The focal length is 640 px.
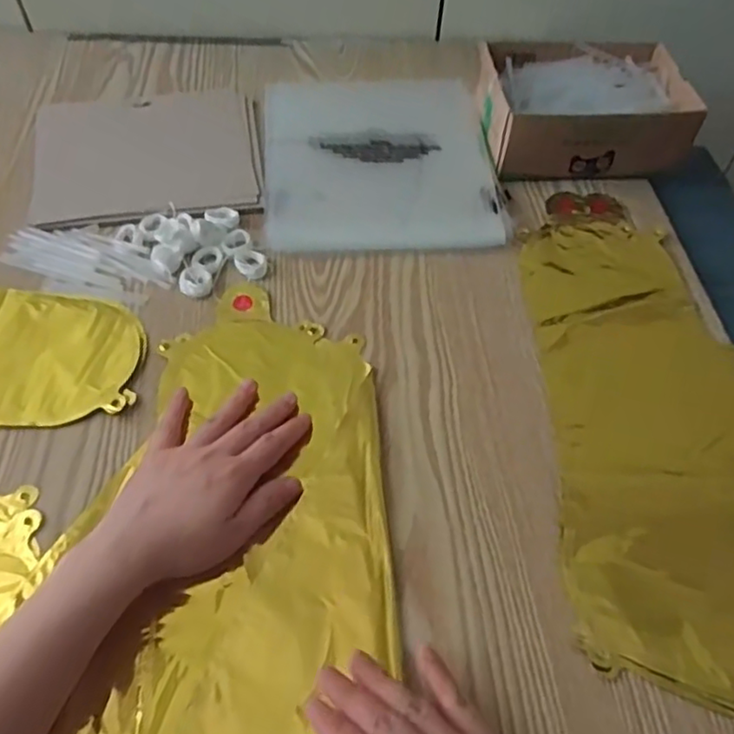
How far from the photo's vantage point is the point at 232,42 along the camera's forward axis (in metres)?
0.734

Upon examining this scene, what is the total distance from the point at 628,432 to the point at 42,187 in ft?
1.764

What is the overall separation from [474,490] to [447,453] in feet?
0.104

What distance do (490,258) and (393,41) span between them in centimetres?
38.9

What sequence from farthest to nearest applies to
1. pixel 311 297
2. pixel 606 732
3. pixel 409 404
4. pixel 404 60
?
1. pixel 404 60
2. pixel 311 297
3. pixel 409 404
4. pixel 606 732

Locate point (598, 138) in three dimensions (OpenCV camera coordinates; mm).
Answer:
(212, -210, 576)

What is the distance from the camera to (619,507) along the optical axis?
0.418 m

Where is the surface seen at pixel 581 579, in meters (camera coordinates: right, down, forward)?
(0.132, 0.131, 0.393)

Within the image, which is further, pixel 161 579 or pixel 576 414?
pixel 576 414

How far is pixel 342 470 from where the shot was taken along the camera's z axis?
425mm

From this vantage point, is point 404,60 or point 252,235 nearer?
point 252,235

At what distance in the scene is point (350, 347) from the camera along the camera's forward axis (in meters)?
0.488

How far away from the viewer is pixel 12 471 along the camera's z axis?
42.3cm

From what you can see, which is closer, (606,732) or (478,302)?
(606,732)

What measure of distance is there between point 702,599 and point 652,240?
0.311m

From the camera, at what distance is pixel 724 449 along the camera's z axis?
445 mm

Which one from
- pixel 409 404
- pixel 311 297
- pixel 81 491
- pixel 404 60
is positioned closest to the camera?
pixel 81 491

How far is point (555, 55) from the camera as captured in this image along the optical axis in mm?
640

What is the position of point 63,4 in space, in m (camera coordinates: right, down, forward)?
(-0.362, -0.432, 0.750)

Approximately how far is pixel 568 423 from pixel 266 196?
327 mm

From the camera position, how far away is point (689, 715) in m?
0.356

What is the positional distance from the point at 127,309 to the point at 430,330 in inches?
9.46

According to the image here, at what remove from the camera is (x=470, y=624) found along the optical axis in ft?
1.240
